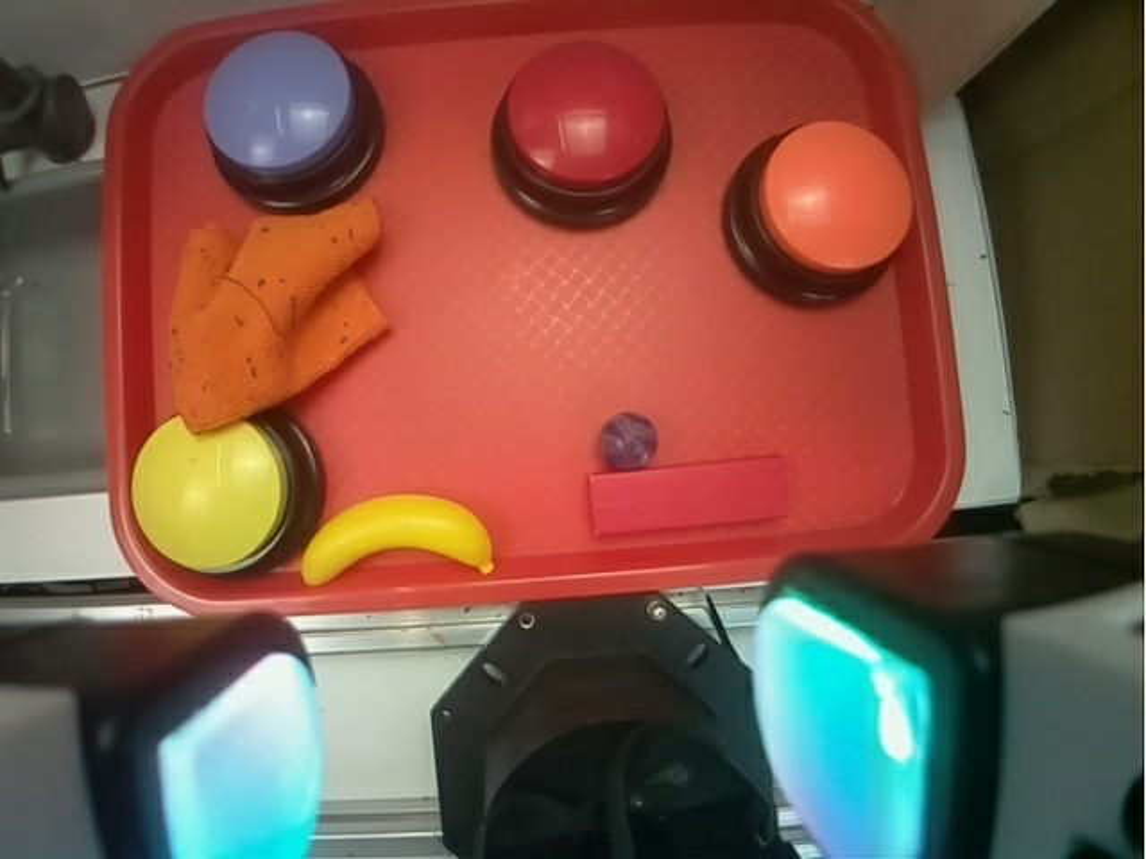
The real width of the block located at x=688, y=496 is roughly 29 mm.
From the lens, the block located at x=688, y=496 is about 278 mm away.
Measured along its longest side, the block located at x=688, y=496 is about 94 mm.
The depth at the ball located at x=631, y=439 is 268 mm.
